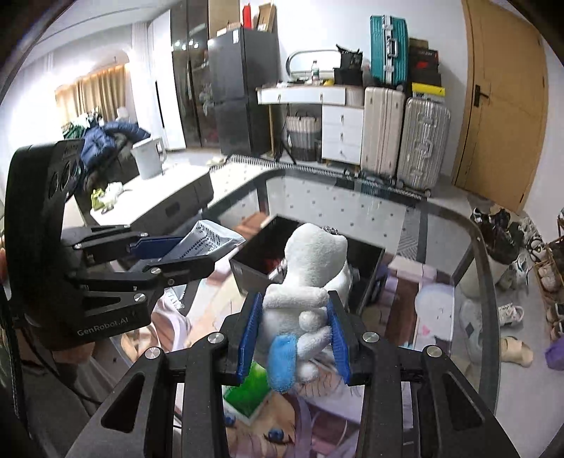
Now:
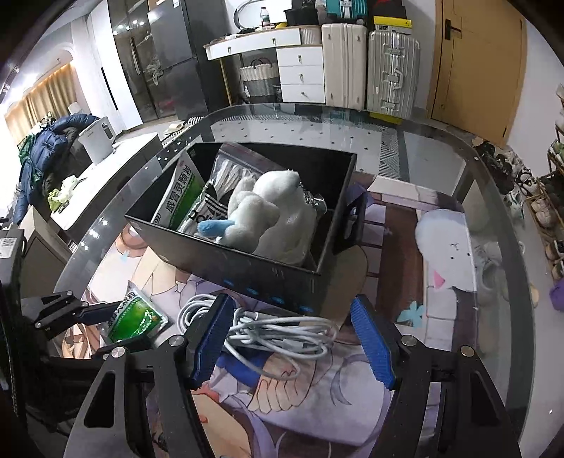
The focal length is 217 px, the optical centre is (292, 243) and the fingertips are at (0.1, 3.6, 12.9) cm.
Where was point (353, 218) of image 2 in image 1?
[377, 289]
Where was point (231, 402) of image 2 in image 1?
[288, 390]
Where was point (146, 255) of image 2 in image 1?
[224, 287]
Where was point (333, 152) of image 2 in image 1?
[368, 245]
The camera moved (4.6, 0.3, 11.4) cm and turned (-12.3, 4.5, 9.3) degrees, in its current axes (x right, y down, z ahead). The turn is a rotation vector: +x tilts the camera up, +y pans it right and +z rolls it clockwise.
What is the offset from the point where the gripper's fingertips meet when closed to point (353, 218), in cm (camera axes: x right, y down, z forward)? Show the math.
Same point in image 1: (377, 289)
Lens distortion: too large to triangulate
Depth ≈ 14.3 cm
Right of the camera ≈ 4.2 cm
Down from the camera ≈ -1.7 cm
From the fingertips = (right, down, depth) - fingertips = (4.2, -1.7, 14.3) - (0.1, 3.6, 12.9) = (4.1, -5.3, 1.4) cm
Between the fingers? no
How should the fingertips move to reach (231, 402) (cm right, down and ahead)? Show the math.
Same point in image 1: (288, 390)
Lens distortion: significant, but it mostly cancels in the depth
Corrected for the turn = (288, 390) rotated by (12.3, -4.5, -9.3) degrees = (290, 330)
Shift in y = 330 - 402 = -72 px
Pixels from centre = 330 - 243 = 87 px
Depth = (focal length * move down - pixels from centre * move ahead) / shift = (217 * 0.3 - 87 * 11.4) / (-72) = (65.1 - 991.8) / (-72) = -926.7 / (-72) = 12.9 cm
Right of the camera ≈ -4.7 cm
Down from the camera ≈ 12.2 cm
From the fingertips = (right, down, depth) - fingertips = (-4.7, 12.2, 12.9) - (0.1, 3.6, 12.9) = (-4.8, 8.6, 0.0) cm
Between the fingers? no
